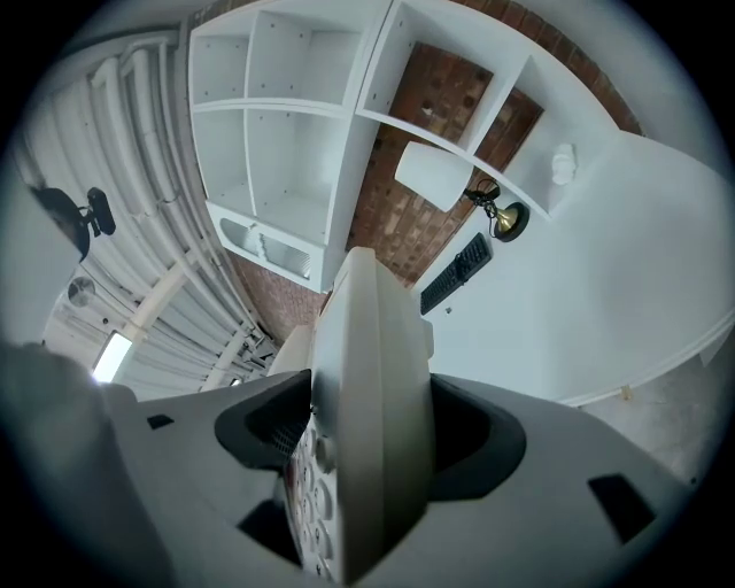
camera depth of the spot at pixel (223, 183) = 60.0 cm
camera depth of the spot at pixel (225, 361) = 251.2 cm
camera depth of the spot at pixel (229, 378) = 293.6 cm
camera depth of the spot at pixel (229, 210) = 58.0 cm
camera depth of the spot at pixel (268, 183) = 54.5 cm
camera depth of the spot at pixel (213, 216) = 63.1 cm
